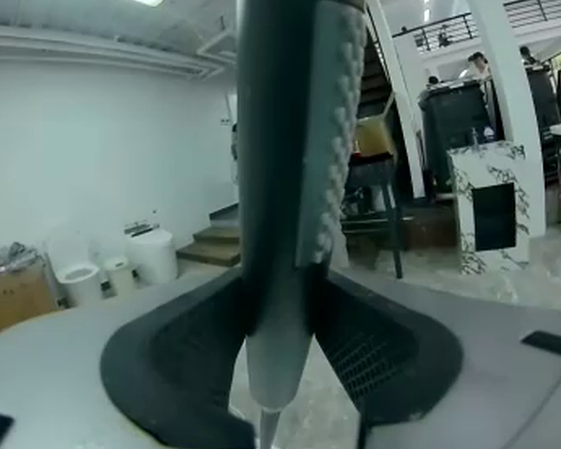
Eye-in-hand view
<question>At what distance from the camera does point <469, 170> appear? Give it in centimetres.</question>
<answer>About 192.8 centimetres.</answer>
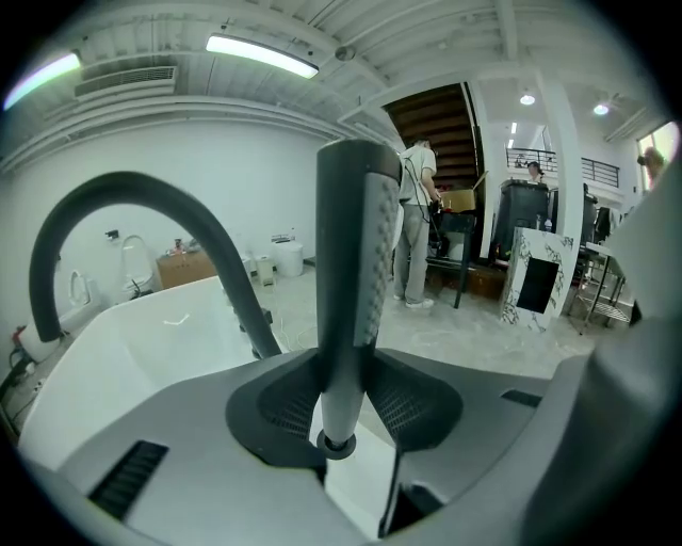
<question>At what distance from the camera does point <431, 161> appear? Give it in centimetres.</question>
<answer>About 156.7 centimetres.</answer>
